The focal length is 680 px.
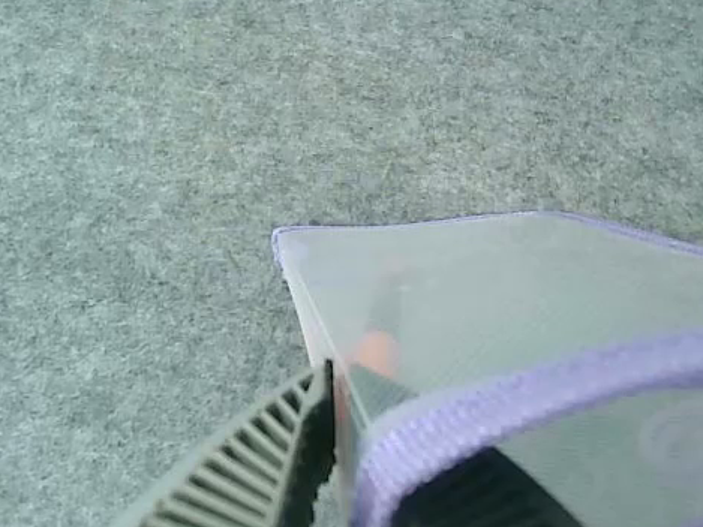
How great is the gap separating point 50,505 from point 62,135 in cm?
16.2

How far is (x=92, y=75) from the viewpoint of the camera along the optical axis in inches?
13.07

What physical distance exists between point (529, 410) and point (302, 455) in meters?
0.037

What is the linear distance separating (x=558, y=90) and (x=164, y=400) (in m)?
0.228

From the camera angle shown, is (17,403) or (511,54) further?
(511,54)

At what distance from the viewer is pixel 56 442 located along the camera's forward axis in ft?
0.889

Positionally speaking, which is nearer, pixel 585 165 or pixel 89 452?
pixel 89 452

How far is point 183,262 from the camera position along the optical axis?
11.67 inches

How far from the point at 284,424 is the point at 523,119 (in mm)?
242

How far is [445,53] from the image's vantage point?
1.093 feet

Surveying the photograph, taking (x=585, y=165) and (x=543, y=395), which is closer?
(x=543, y=395)

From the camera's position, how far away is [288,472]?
10.2 cm

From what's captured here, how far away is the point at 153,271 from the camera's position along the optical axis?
0.295 metres

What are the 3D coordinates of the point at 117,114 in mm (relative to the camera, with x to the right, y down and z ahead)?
(-108, -69, 324)

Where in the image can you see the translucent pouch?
(543, 300)

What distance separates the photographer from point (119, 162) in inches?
12.39

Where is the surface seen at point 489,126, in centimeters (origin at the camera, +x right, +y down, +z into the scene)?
(6.5, -6.5, 31.8)

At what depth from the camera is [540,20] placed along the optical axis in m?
0.340
